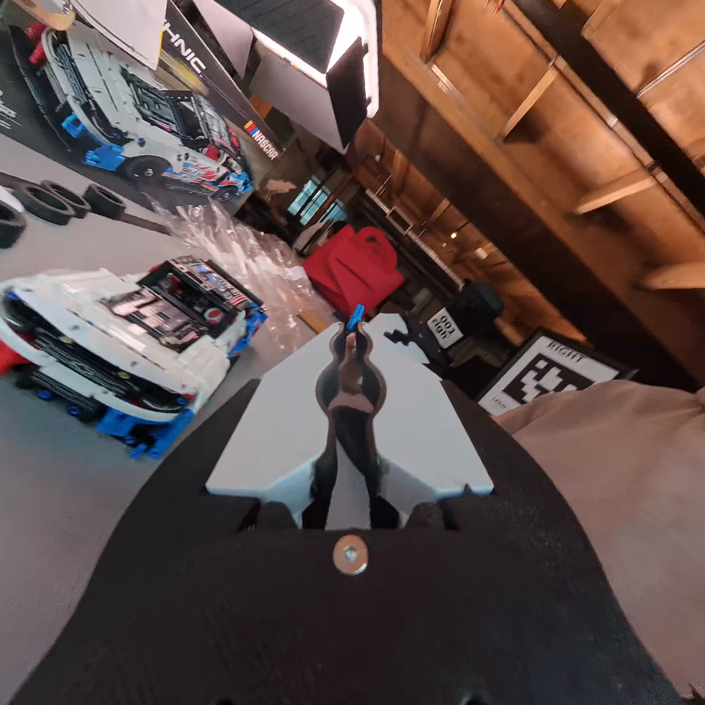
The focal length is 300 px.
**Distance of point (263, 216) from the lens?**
I'd estimate 1.45m.

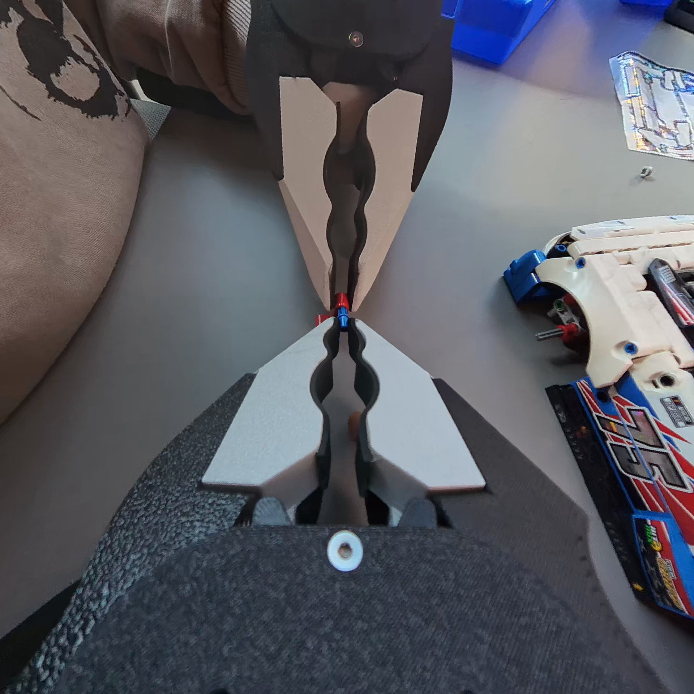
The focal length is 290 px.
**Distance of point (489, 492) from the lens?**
I'd estimate 0.06m.

